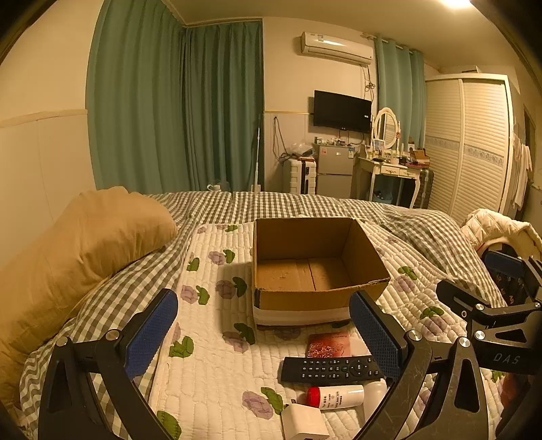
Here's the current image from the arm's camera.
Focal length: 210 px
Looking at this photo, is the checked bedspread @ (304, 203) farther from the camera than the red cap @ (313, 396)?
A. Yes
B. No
A

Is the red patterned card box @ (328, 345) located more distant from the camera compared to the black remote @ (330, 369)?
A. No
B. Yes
B

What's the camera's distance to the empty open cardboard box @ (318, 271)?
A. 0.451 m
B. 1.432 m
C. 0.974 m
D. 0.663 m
A

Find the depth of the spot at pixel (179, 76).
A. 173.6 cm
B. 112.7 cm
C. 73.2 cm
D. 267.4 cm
A

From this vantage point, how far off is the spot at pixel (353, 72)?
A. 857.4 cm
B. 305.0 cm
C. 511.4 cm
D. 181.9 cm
D

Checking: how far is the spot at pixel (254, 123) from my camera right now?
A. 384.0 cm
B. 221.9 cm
B

